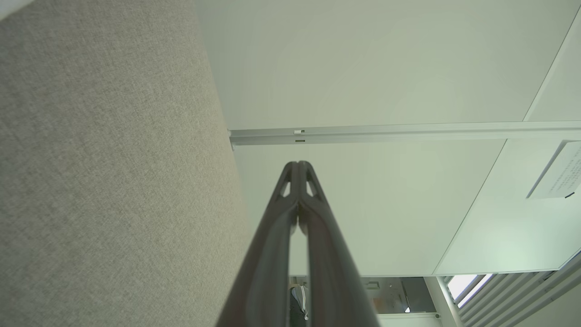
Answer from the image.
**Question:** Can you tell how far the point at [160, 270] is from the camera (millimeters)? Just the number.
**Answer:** 202

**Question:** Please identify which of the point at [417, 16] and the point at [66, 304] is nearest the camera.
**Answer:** point at [66, 304]

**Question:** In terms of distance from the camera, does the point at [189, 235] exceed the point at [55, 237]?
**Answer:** Yes.

